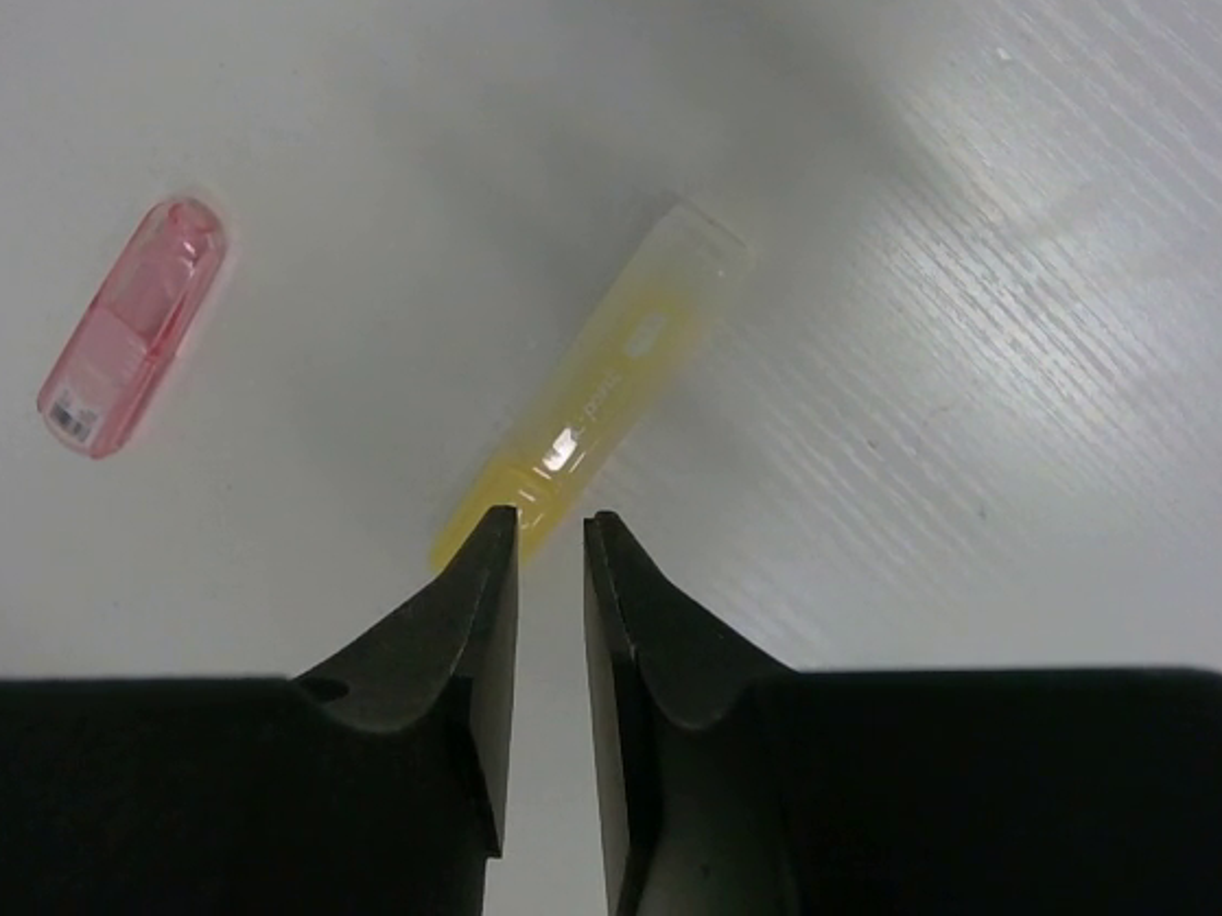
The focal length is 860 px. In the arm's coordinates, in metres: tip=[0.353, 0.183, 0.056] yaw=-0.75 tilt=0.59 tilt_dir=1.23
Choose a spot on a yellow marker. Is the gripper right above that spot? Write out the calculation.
Yellow marker: pixel (663, 302)
Spot straight below the gripper: (620, 407)
Offset right in the image ≈ 0.009 m
Offset up in the image ≈ 0.025 m
Image right, in the arm's axes = (cos(yaw), sin(yaw)) = (cos(-0.75), sin(-0.75)) = (0.732, -0.682)
Image up, in the arm's axes = (-sin(yaw), cos(yaw)) = (0.682, 0.732)
Move = offset right × image right + offset up × image up = 0.009 × (0.732, -0.682) + 0.025 × (0.682, 0.732) = (0.024, 0.012) m
Target = tip + move = (0.353, 0.183) + (0.024, 0.012) = (0.377, 0.195) m
Distance to move = √(0.024² + 0.012²) = 0.027 m
Lined up (within 0.02 m)? 0.027 ≥ 0.02, so no
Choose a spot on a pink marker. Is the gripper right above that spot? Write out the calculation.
Pink marker: pixel (123, 346)
Spot straight below the gripper: (620, 407)
Offset right in the image ≈ -0.138 m
Offset up in the image ≈ 0.008 m
Image right, in the arm's axes = (cos(yaw), sin(yaw)) = (cos(-0.75), sin(-0.75)) = (0.732, -0.682)
Image up, in the arm's axes = (-sin(yaw), cos(yaw)) = (0.682, 0.732)
Move = offset right × image right + offset up × image up = -0.138 × (0.732, -0.682) + 0.008 × (0.682, 0.732) = (-0.096, 0.100) m
Target = tip + move = (0.353, 0.183) + (-0.096, 0.100) = (0.257, 0.283) m
Distance to move = √((-0.096)² + 0.100²) = 0.139 m
Lined up (within 0.02 m)? 0.139 ≥ 0.02, so no
